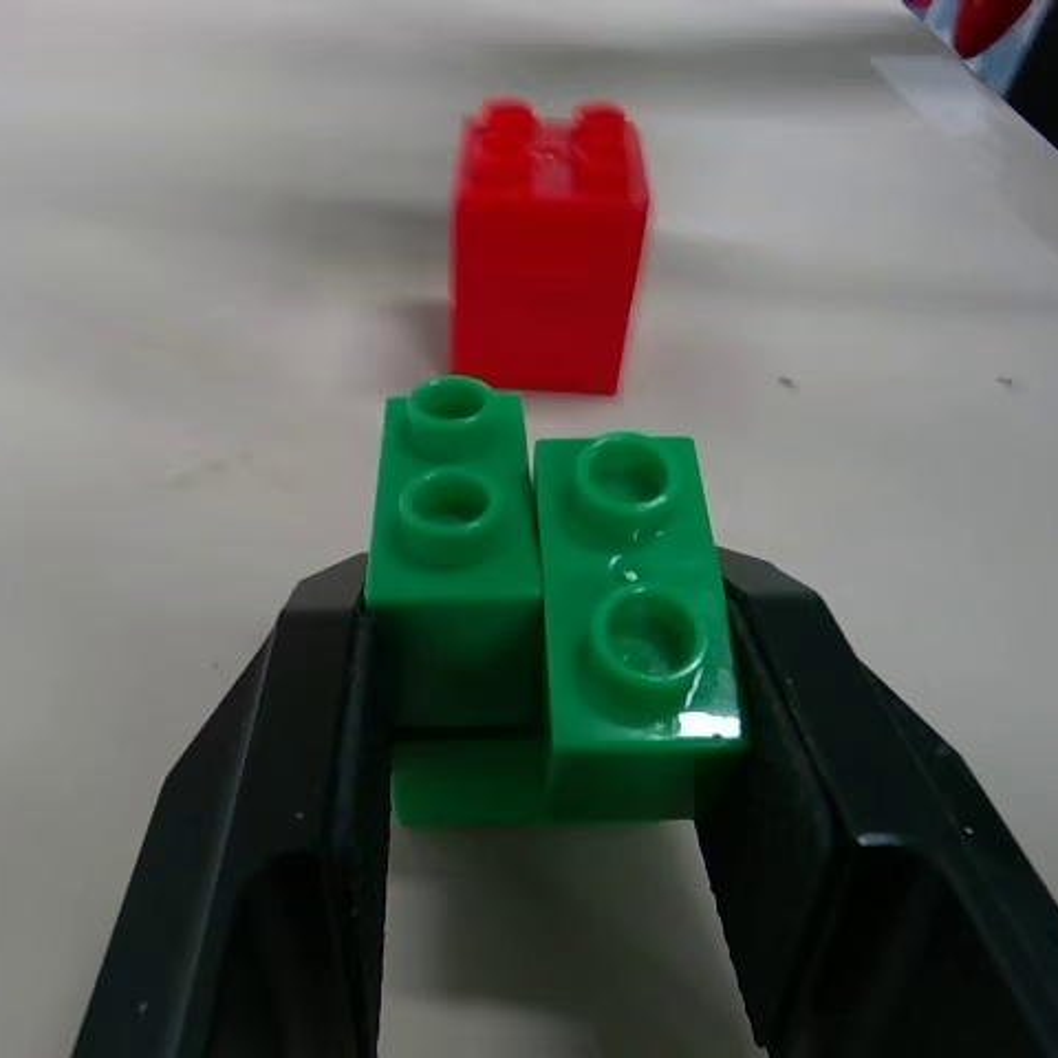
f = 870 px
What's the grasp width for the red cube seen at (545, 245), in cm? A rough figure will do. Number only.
3
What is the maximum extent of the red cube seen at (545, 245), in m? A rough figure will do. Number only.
0.05
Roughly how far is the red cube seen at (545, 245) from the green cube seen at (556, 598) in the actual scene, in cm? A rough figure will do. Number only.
9
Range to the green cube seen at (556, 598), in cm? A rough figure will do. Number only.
8
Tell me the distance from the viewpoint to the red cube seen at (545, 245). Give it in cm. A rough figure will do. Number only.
15
